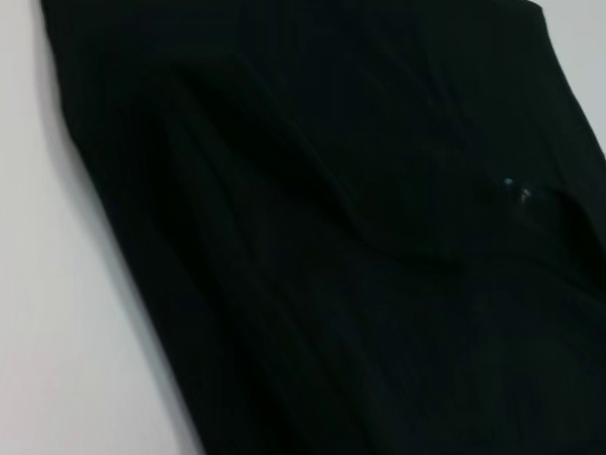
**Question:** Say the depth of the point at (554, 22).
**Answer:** 657 mm

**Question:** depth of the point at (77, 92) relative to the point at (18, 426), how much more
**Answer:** 60 mm

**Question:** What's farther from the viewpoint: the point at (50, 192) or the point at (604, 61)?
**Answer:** the point at (604, 61)

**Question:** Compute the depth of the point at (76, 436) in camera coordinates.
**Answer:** 162 mm

